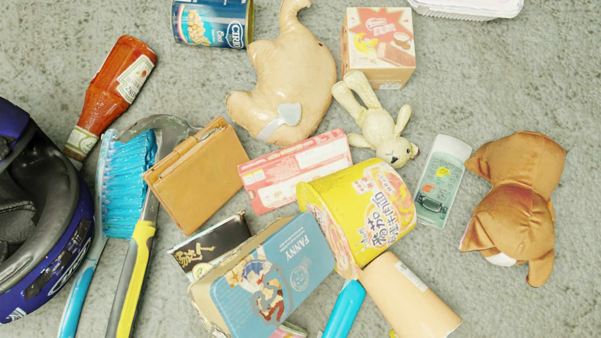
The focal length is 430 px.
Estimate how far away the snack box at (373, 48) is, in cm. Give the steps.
Edges: (378, 7), (378, 89)
Actual span: about 12.1 cm
Apparent span = 89 - 7 = 82 px
Depth = focal length * actual span / apparent span = 430 * 12.1 / 82 = 63.5 cm
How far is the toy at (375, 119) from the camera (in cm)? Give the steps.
Edges: (331, 91), (419, 153)
Actual span: about 15.0 cm
Apparent span = sqrt((419 - 331)^2 + (153 - 91)^2) = 108 px
Depth = focal length * actual span / apparent span = 430 * 15.0 / 108 = 59.7 cm
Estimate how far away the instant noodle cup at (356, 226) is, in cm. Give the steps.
Edges: (299, 182), (357, 279)
Actual span: about 14.7 cm
Apparent span = sqrt((357 - 299)^2 + (279 - 182)^2) = 113 px
Depth = focal length * actual span / apparent span = 430 * 14.7 / 113 = 55.9 cm
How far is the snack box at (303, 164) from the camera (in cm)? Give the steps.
Edges: (244, 189), (350, 148)
Actual span: about 15.6 cm
Apparent span = sqrt((350 - 244)^2 + (189 - 148)^2) = 114 px
Depth = focal length * actual span / apparent span = 430 * 15.6 / 114 = 58.8 cm
